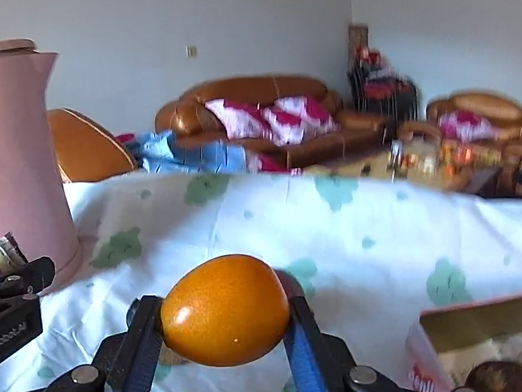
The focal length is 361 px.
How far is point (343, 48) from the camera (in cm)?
398.5
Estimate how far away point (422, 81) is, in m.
3.58
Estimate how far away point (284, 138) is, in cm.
252.9
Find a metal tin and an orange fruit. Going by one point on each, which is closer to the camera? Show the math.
Metal tin: pixel (504, 307), depth ~ 18.2 cm
Orange fruit: pixel (225, 319), depth ~ 9.8 cm
Comparison: 9.8 < 18.2
Answer: orange fruit
